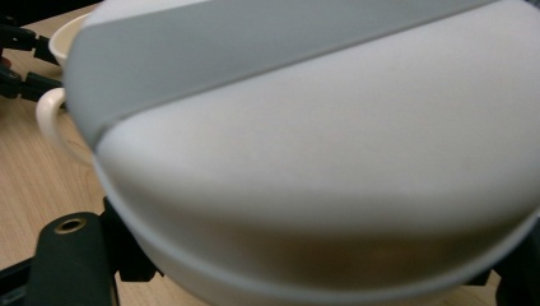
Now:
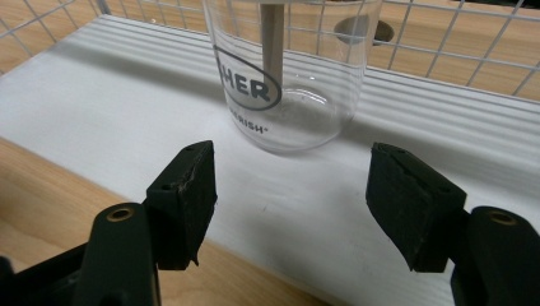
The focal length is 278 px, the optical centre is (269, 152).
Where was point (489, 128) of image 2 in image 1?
out of view
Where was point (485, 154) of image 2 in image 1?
out of view
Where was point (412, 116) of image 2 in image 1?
out of view
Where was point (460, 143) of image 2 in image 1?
out of view
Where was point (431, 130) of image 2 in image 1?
out of view
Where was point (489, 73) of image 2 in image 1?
out of view
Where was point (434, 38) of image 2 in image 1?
out of view
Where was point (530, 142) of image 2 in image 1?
out of view
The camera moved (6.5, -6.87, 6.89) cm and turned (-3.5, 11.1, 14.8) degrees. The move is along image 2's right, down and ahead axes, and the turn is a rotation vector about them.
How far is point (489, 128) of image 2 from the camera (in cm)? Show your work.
Match in image 1: out of view, so can't triangulate
Depth ≈ 15.6 cm
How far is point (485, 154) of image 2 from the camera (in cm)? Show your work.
Match in image 1: out of view, so can't triangulate
Depth ≈ 14.5 cm
